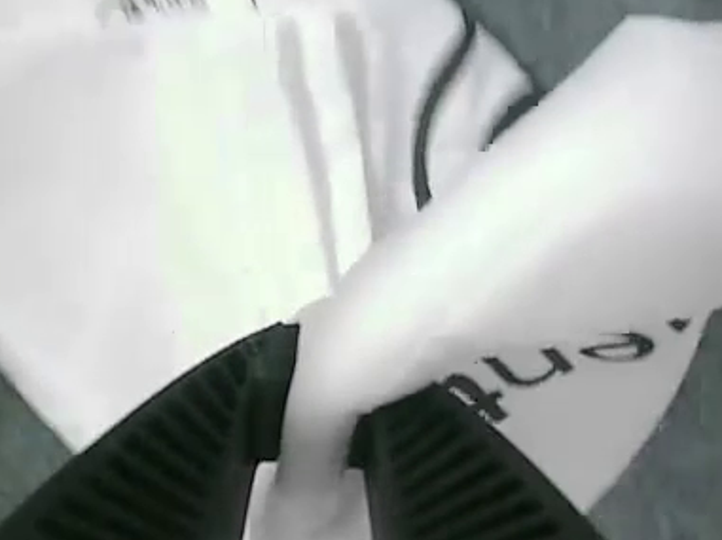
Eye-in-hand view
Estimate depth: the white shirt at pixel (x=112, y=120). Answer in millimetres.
Maybe 189 mm.
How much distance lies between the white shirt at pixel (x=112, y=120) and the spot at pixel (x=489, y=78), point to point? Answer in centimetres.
Looks like 8.5 cm.
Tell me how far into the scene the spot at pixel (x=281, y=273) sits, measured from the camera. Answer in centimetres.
19.6 cm, roughly.
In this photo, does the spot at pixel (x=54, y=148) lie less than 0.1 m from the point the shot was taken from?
No
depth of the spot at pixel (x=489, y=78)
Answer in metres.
Its depth is about 0.190 m.
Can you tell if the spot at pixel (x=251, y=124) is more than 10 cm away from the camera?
Yes
